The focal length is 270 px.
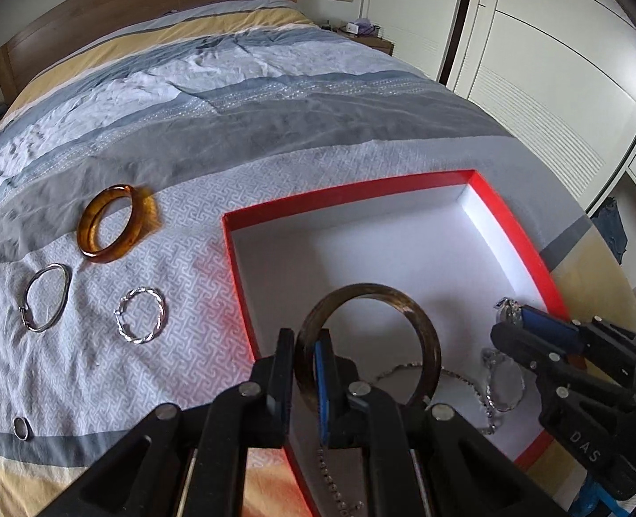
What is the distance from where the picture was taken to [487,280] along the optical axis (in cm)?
18.5

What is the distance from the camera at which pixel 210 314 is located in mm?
150

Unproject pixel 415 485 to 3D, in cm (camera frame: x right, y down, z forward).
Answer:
(2.2, 4.9, 4.1)

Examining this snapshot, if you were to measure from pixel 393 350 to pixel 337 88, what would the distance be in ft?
1.246

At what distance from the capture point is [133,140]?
0.833 feet

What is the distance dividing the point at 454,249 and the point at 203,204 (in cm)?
20.1

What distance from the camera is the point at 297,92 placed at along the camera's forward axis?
13.21 inches

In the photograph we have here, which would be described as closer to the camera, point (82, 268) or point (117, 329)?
point (117, 329)

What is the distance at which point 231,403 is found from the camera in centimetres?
6.8

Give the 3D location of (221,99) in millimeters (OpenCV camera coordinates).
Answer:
(-133, -224, 317)

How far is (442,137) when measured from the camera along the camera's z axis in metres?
0.293

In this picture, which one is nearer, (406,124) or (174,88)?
(406,124)

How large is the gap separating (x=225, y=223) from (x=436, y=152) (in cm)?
24.0

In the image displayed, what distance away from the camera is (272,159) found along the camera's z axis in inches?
8.94

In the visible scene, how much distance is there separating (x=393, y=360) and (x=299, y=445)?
72 mm

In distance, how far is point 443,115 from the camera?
34.4 cm

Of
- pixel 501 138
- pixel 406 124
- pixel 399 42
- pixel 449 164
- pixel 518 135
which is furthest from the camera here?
pixel 399 42

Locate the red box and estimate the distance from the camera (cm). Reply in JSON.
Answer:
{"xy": [344, 193], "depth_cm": 16.8}
